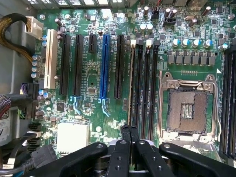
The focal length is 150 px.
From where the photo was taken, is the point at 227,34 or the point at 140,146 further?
the point at 227,34

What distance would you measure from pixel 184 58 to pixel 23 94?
0.215 metres

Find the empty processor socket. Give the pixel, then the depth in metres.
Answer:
(187, 108), 0.195 metres

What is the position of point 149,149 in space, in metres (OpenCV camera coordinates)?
(0.022, 0.041, 0.099)

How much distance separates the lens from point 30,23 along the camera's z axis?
0.197 m

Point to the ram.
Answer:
[131,83]

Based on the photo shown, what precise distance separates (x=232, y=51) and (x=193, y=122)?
101 mm

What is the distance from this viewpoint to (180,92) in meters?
0.195

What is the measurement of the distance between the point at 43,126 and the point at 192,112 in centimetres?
21.7

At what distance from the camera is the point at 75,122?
21.3 cm

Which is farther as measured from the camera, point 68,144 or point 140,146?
point 68,144

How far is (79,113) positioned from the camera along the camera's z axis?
19.7 centimetres

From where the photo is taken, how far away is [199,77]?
0.195 m

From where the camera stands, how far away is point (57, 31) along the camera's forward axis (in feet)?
0.690

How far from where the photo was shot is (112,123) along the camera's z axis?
0.209m

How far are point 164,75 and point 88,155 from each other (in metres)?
0.149

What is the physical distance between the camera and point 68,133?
208 mm

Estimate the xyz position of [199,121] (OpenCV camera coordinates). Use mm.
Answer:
(109, 42, 192)
